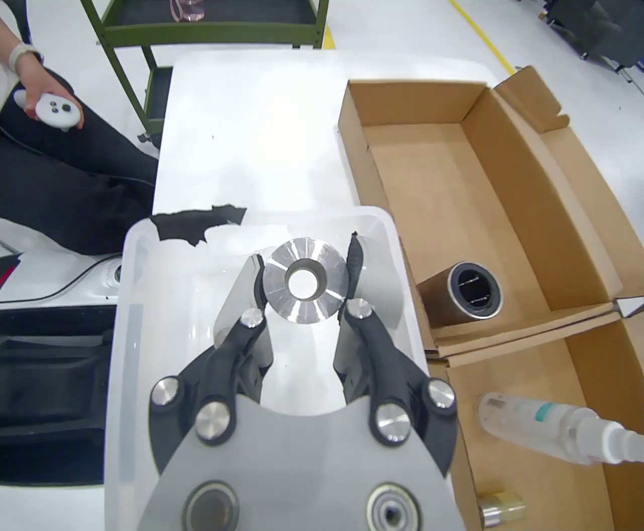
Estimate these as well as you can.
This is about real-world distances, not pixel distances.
Based on this photo, what's the distance between point x=468, y=57 and point x=237, y=160?
Answer: Around 224.9cm.
Point x=68, y=242 is how far from the camera?
Answer: Around 43.4cm.
Tell me whether point x=493, y=336 is closer to the camera than point x=435, y=44.
Answer: Yes.
Say whether point x=253, y=410 is located less than 4cm from the camera that shot this.
Answer: No.
Let me know the depth of point x=237, y=160.
Answer: Around 31.9cm.
Could you estimate how far point x=468, y=57 is from the camera?
Answer: Around 164.0cm.
What's the camera's distance to point x=512, y=461?
Answer: Around 20.9cm.
